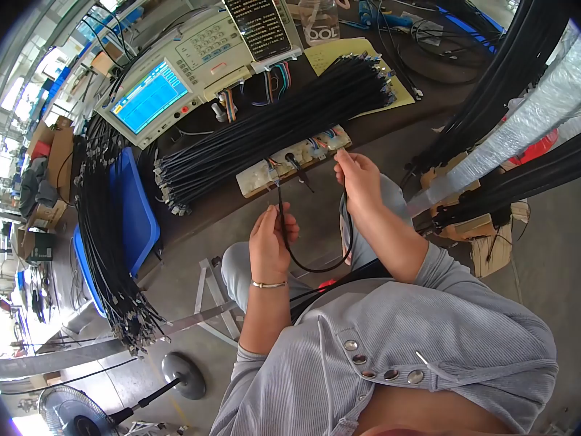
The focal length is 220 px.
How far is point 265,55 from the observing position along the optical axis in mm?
335

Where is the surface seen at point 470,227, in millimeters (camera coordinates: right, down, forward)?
(615, 27, 585)

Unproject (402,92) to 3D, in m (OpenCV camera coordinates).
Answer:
(0.241, -0.277, 0.386)

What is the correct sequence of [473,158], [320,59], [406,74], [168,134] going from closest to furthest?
[473,158] → [406,74] → [320,59] → [168,134]

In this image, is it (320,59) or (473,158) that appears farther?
(320,59)

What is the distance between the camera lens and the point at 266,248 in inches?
14.07

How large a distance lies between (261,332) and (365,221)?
0.841ft

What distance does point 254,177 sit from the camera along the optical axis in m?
0.42

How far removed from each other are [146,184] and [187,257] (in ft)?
2.79

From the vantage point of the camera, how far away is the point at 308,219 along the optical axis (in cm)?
111.2

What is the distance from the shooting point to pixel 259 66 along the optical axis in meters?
0.35

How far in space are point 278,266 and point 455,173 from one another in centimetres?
36.6

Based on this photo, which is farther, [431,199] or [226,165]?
[431,199]

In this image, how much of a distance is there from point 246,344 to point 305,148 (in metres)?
0.38

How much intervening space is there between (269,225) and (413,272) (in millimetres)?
256

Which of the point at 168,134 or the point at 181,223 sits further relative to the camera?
the point at 168,134

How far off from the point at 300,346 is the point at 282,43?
1.594ft

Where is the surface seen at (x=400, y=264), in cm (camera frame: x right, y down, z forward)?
(18.3, 7.7, 33.6)

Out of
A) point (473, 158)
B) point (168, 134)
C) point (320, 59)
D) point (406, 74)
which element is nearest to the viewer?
point (473, 158)

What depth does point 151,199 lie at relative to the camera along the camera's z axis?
0.48 m

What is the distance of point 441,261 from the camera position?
1.014ft

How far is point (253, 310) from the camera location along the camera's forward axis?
356 mm

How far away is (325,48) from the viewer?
44.5cm
